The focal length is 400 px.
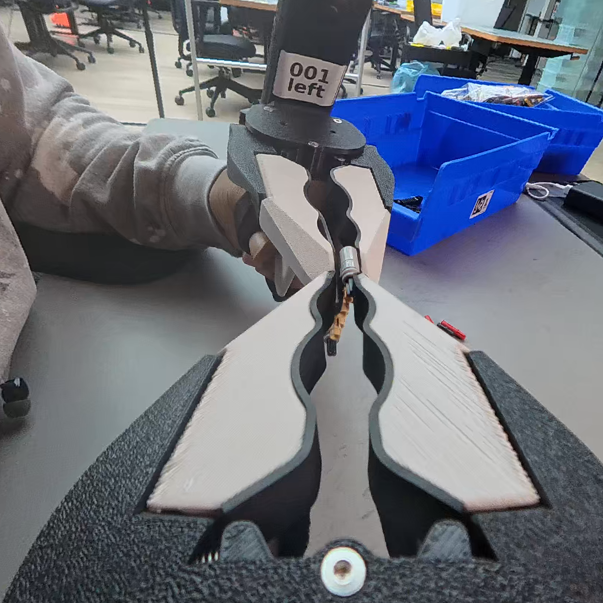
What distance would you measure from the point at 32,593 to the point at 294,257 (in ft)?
0.45

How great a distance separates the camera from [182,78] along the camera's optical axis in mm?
4012

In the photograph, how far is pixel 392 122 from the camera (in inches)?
22.72

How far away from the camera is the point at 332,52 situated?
8.91 inches

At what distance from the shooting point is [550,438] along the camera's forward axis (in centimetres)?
6.8

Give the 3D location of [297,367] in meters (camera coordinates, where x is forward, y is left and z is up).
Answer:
(0.092, 0.000, -0.016)

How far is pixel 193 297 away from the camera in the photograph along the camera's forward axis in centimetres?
34.3

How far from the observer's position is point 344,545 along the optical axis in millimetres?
182

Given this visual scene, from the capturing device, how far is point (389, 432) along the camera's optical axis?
73mm

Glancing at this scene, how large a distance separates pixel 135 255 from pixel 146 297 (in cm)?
4.9

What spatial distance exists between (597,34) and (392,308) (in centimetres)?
638.6

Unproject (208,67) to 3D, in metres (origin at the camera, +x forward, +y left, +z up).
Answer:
(4.049, 0.844, 2.235)

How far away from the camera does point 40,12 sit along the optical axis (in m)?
3.86

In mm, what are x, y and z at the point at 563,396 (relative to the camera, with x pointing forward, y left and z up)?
(266, -194, -70)

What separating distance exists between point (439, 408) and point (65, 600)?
6.6cm

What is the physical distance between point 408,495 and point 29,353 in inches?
11.68

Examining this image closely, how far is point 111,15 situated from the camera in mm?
4869
